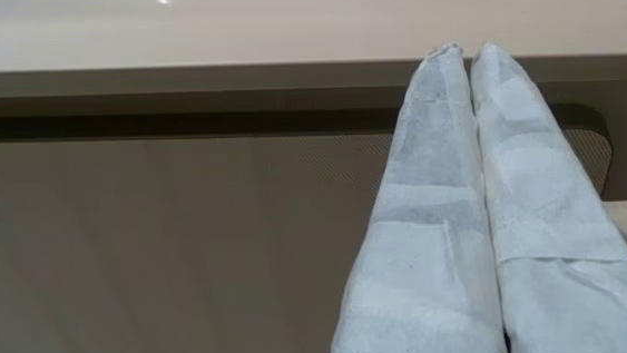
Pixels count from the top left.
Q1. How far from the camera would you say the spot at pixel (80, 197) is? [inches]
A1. I'd say 13.9 inches.

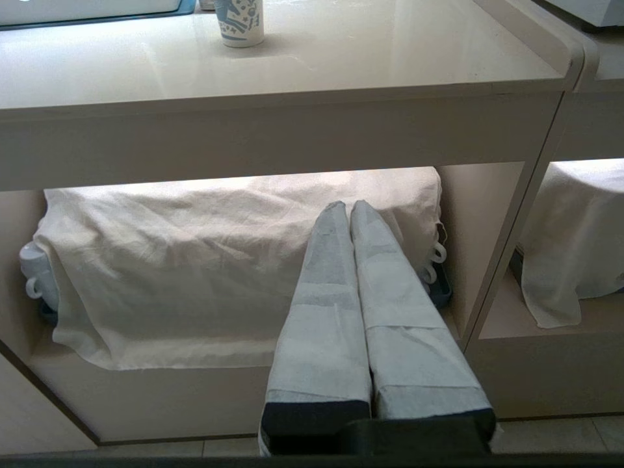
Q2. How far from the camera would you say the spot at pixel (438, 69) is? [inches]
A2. I'd say 17.7 inches.

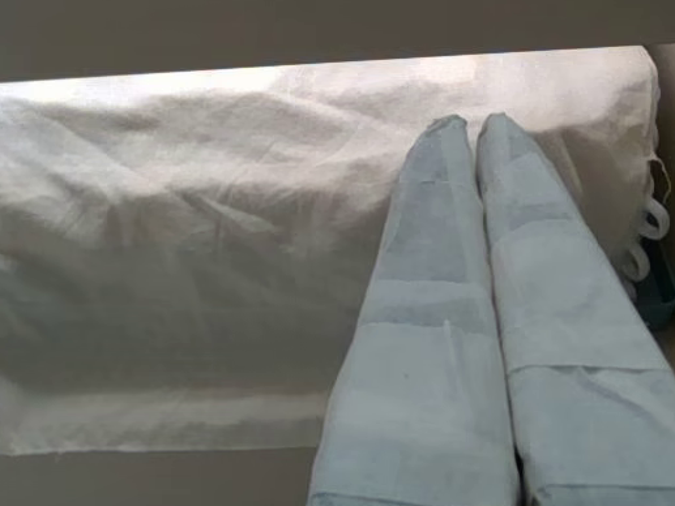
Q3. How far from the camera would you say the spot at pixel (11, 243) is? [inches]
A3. I'd say 30.7 inches.

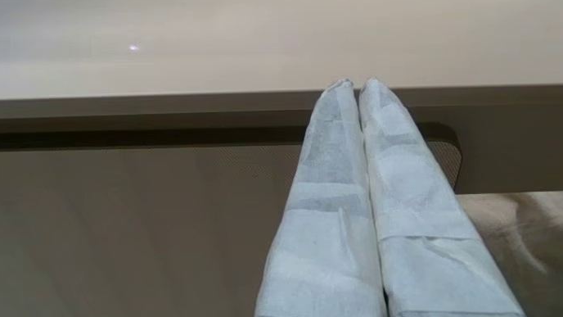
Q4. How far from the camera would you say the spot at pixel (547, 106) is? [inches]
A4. I'd say 11.6 inches.

